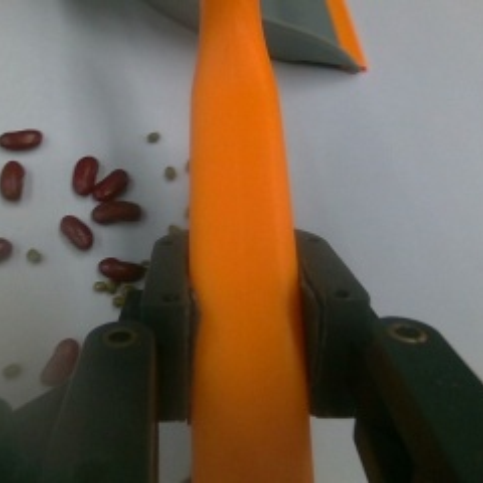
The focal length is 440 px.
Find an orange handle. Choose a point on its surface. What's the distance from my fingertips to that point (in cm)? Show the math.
Where the fingertips would meet: pixel (231, 266), depth ~ 11.2 cm
Orange handle: pixel (248, 399), depth ~ 7.4 cm
Ahead = object depth - fingertip depth = 7.4 - 11.2 = -3.8 cm
Right of the fingertips ~ 0.0 cm
Down from the fingertips ~ 2.0 cm
Distance = sqrt(ahead**2 + right**2 + down**2) = sqrt((-3.8)**2 + 0.0**2 + 2.0**2) = 4.3 cm
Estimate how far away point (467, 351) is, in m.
0.166
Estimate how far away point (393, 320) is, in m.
0.072
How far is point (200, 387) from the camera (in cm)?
7.6
